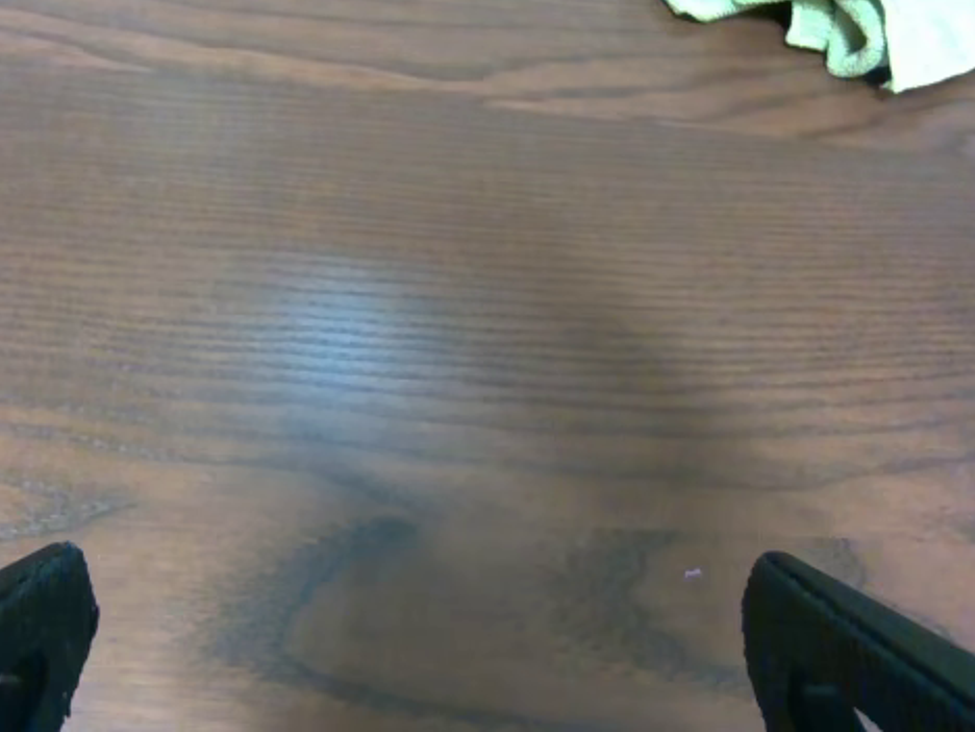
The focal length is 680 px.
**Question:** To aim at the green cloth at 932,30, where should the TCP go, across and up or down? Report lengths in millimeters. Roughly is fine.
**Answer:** The planar move that aligns the end effector with the green cloth at 932,30 is 240 mm right and 79 mm up.

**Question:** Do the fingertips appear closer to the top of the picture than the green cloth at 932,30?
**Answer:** No.

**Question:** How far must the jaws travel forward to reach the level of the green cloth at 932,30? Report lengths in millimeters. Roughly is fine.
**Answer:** In the pointing direction, the distance still to close between the jaws and the green cloth at 932,30 is 274 mm.

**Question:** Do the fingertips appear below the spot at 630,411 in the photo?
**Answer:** Yes.

